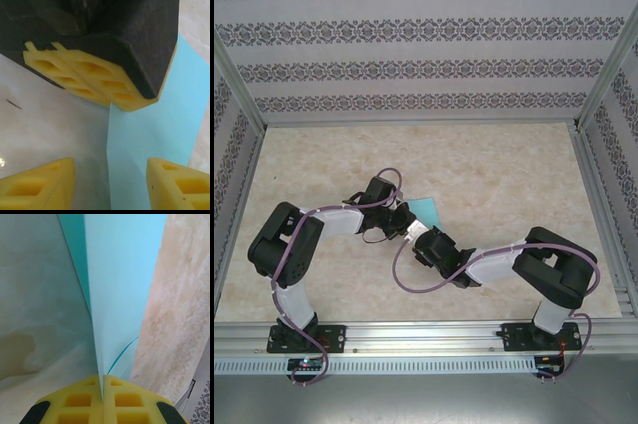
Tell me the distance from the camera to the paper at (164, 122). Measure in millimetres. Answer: approximately 155mm
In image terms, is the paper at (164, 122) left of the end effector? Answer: no
